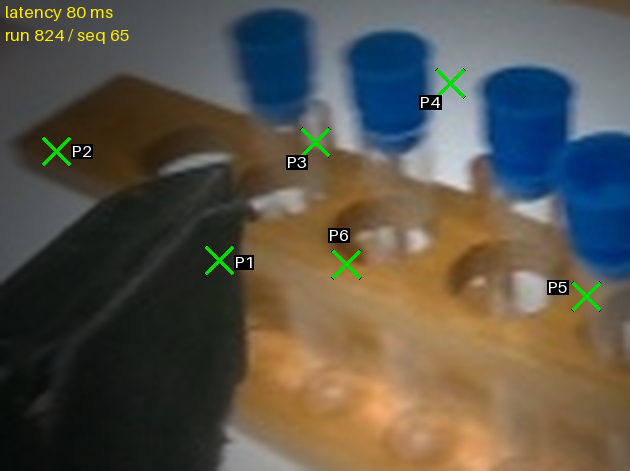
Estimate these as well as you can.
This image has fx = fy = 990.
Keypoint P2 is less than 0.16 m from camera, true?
No.
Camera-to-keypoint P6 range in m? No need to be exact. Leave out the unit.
0.20
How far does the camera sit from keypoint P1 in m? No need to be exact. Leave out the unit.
0.09
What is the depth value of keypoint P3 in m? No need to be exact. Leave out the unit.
0.21
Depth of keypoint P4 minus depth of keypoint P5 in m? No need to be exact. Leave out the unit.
0.24
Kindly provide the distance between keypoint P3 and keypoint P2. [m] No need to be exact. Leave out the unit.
0.07
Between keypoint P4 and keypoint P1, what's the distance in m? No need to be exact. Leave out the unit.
0.32
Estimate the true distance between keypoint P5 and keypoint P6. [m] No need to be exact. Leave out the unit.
0.06
